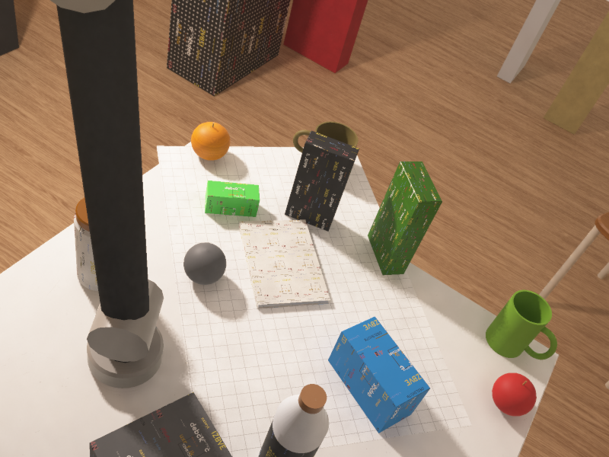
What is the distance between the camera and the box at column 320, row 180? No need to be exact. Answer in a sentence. The depth of the box at column 320, row 180 is 108 centimeters.
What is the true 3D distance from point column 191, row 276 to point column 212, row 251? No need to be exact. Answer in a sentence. A straight line from point column 191, row 276 to point column 212, row 251 would be 5 centimeters long.
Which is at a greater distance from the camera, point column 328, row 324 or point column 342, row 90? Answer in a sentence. Of point column 328, row 324 and point column 342, row 90, the more distant from the viewpoint is point column 342, row 90.
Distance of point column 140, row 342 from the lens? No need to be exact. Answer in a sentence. Point column 140, row 342 lies at roughly 80 centimeters from the camera.
